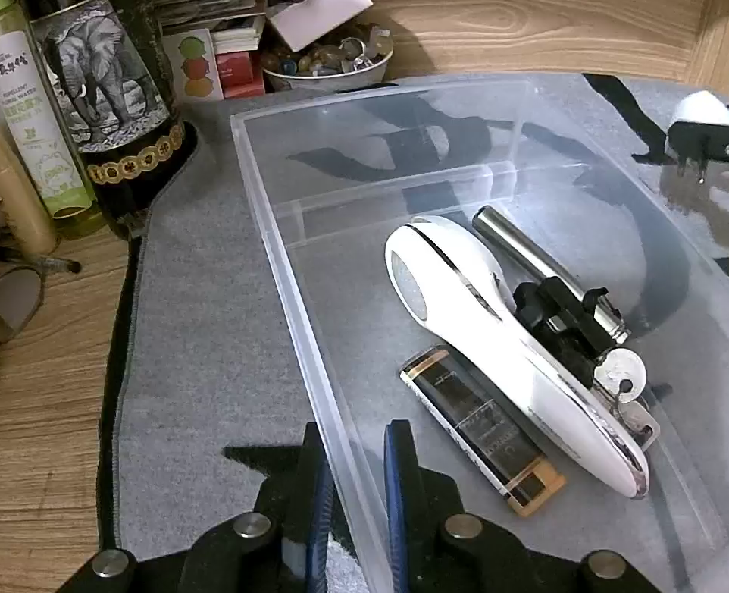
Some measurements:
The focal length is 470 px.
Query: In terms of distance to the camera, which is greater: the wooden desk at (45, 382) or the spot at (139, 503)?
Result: the wooden desk at (45, 382)
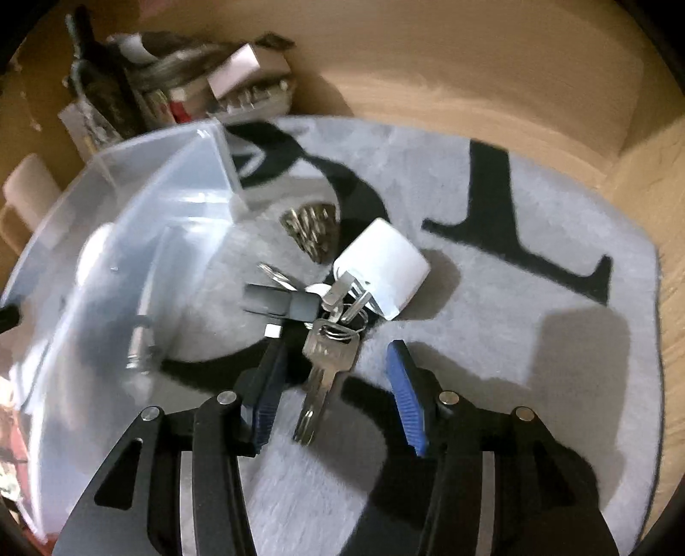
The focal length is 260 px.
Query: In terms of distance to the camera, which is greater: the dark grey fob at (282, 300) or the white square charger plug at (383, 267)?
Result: the dark grey fob
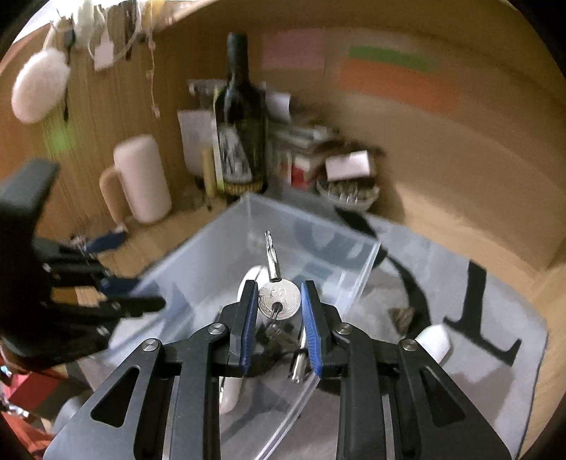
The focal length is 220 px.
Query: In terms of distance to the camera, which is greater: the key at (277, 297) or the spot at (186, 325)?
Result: the spot at (186, 325)
